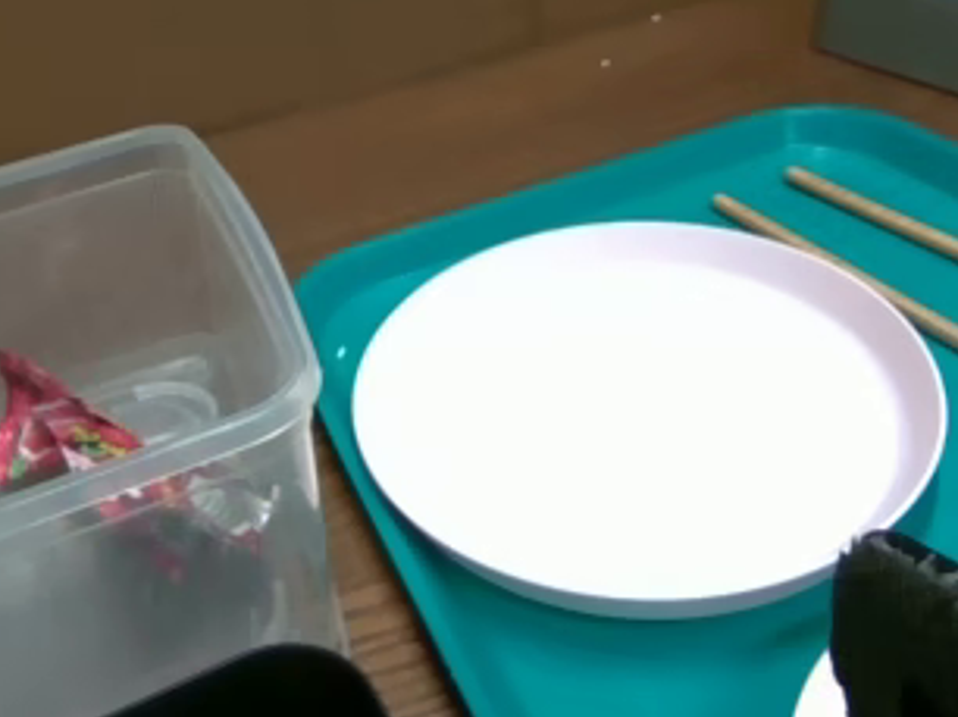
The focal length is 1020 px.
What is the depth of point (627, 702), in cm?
25.9
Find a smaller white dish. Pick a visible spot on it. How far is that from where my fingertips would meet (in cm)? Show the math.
Where the fingertips would meet: pixel (343, 573), depth ≈ 9.5 cm
Smaller white dish: pixel (652, 414), depth ≈ 34.2 cm
Ahead = object depth − fingertip depth = 34.2 − 9.5 = 24.7 cm
Right of the fingertips ≈ 10.1 cm
Down from the fingertips ≈ 3.4 cm
Straight-line distance = √(ahead² + right² + down²) = √(24.7² + 10.1² + 3.4²) = 26.9 cm
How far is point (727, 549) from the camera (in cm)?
28.9
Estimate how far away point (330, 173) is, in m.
0.554
